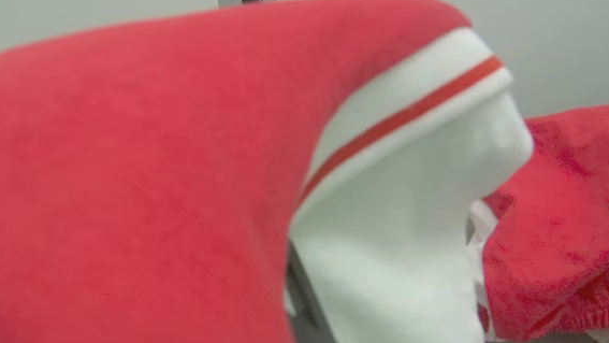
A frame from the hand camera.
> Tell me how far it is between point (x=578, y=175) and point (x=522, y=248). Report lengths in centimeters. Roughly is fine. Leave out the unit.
6
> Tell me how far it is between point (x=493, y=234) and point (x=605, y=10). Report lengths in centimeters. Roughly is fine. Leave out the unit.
74
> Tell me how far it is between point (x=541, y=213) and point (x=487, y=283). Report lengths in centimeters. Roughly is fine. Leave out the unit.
5
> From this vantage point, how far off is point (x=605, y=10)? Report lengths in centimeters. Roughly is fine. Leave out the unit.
85
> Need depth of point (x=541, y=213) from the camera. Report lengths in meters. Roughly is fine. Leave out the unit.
0.26
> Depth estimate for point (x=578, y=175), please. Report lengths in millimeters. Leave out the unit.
282
